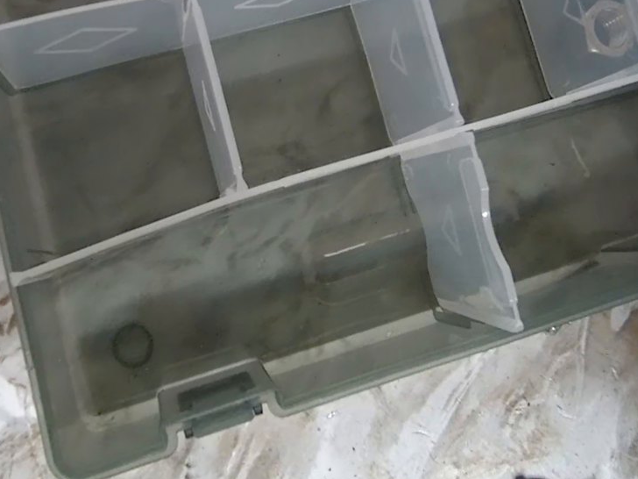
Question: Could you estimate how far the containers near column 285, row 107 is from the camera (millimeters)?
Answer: Around 244 mm.

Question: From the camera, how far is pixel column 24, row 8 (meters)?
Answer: Estimated at 0.218 m.

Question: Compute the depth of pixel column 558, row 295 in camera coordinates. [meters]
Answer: Maybe 0.240 m.

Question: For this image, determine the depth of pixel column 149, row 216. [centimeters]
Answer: 22.9 cm or so.

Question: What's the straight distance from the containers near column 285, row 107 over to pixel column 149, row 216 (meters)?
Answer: Estimated: 0.070 m.

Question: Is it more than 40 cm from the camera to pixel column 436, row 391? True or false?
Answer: false

